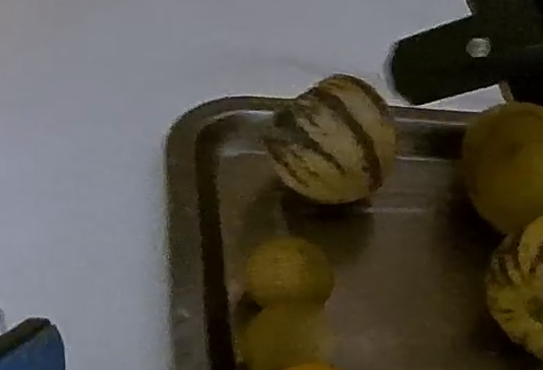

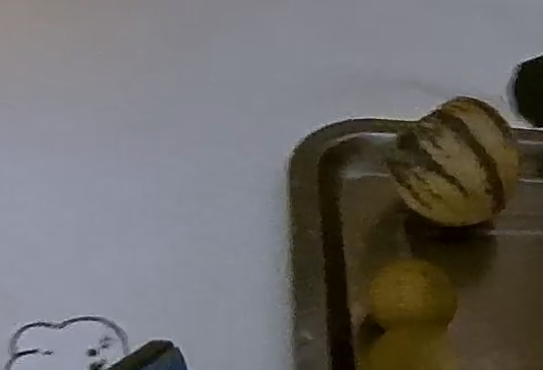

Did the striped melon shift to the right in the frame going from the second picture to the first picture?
no
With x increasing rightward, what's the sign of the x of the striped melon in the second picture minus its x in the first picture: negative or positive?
positive
